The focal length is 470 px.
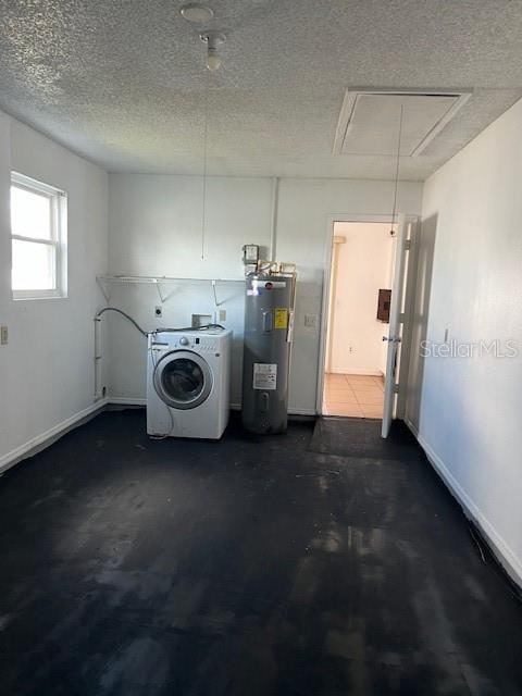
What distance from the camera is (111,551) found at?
2414mm

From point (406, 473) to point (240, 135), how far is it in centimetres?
281

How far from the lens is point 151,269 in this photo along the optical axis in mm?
4887

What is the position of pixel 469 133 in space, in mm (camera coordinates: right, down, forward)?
(1375, -1418, 3082)

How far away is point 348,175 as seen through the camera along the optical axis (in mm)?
4465

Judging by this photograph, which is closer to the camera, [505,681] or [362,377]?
[505,681]

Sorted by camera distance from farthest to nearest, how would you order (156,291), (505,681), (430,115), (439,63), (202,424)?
(156,291), (202,424), (430,115), (439,63), (505,681)

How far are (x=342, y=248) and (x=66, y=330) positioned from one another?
439 cm

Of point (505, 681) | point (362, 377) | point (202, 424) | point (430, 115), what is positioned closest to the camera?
point (505, 681)

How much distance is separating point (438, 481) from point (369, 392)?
2.70 meters

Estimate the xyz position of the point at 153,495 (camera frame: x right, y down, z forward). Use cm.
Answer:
(-70, 97, 306)

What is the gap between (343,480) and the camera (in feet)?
11.3

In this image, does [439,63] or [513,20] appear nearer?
[513,20]

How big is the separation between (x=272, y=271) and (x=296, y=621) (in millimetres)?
3128

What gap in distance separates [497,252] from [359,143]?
1337 mm

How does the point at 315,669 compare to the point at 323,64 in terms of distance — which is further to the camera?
the point at 323,64

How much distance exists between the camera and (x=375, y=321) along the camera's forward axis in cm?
716

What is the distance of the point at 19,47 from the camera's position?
2189mm

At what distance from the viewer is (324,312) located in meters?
4.79

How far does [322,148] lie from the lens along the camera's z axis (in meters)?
3.61

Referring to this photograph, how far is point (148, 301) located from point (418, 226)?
2827mm

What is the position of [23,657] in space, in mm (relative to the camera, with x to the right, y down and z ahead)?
(-871, 1135, 1712)

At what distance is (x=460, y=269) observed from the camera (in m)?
3.33
